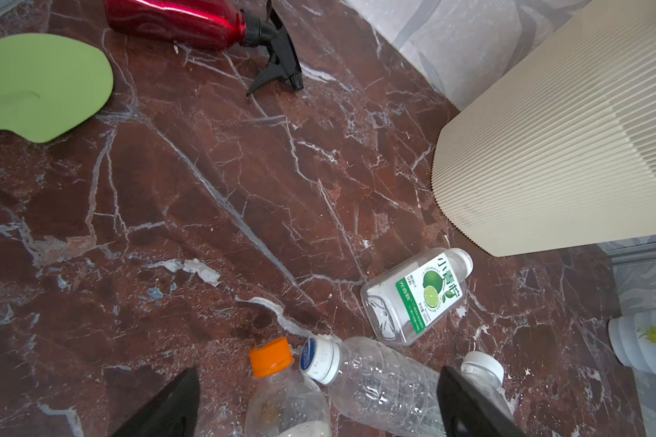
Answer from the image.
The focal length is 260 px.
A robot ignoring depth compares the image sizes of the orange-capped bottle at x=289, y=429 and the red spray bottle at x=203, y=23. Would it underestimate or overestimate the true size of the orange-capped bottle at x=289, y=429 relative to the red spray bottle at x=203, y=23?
overestimate
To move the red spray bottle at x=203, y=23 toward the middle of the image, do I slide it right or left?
right
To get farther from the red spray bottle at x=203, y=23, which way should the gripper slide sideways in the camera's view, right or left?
right
